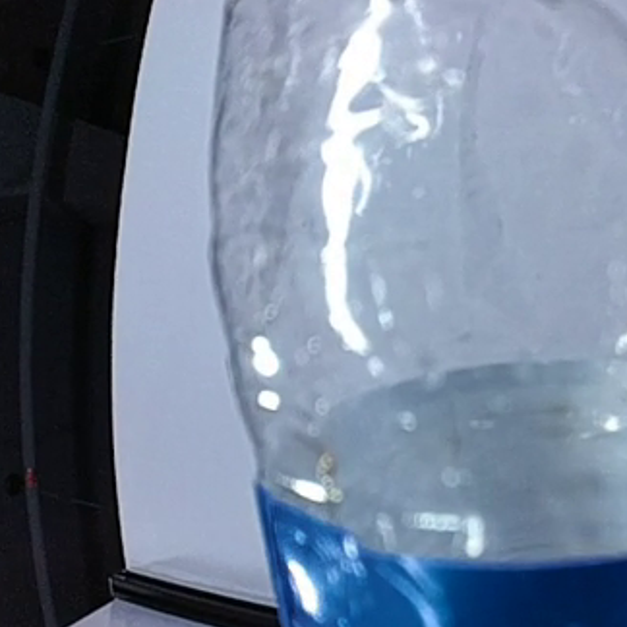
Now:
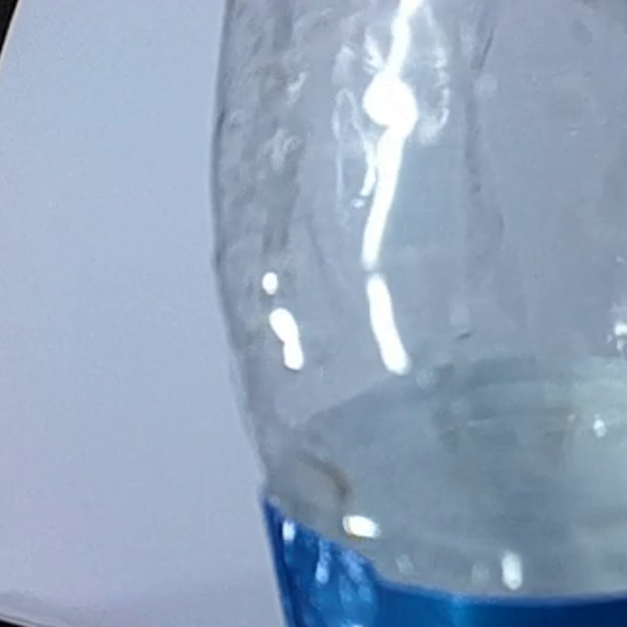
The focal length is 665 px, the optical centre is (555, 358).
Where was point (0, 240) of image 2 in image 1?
[163, 215]
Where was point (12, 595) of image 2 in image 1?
[185, 558]
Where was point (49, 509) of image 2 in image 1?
[223, 475]
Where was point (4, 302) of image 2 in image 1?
[171, 275]
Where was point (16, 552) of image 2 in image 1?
[190, 517]
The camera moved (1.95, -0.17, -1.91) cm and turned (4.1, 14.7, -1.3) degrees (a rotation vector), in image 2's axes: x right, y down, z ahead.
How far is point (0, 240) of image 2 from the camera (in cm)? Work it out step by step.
Same point in image 1: (163, 215)
Lens distortion: too large to triangulate
Estimated depth ≈ 53.1 cm
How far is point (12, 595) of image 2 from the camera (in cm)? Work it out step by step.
Same point in image 1: (185, 558)
Lens distortion: too large to triangulate
Estimated depth ≈ 53.1 cm
